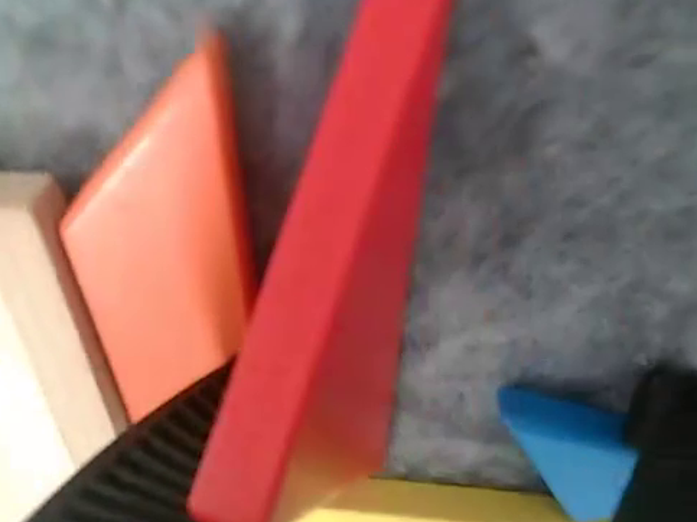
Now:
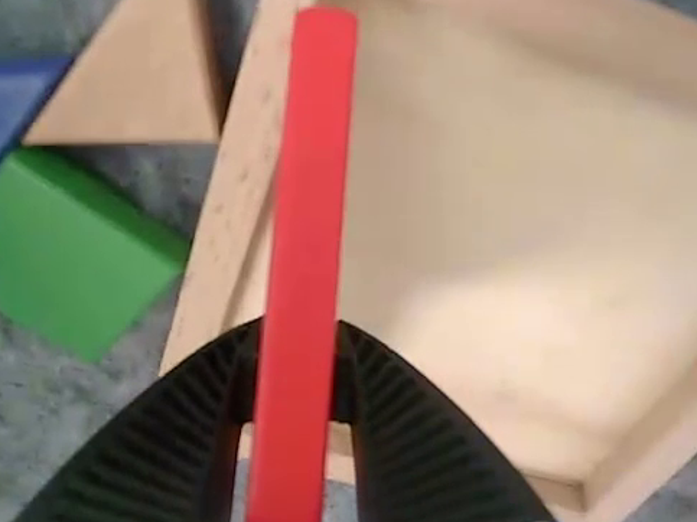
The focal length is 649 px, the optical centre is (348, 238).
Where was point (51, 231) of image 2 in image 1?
out of view
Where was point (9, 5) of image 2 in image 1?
out of view
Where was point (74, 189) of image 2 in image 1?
out of view
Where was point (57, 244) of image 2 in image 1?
out of view
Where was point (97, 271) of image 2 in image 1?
out of view
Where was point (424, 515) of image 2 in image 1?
on the gripper
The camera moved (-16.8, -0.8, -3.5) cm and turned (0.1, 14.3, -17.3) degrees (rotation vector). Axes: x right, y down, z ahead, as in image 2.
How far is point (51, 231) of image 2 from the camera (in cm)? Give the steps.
Match in image 1: out of view, so can't triangulate
Depth ~ 11.6 cm
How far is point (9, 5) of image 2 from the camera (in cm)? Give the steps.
Match in image 1: out of view, so can't triangulate
Depth ~ 10.5 cm
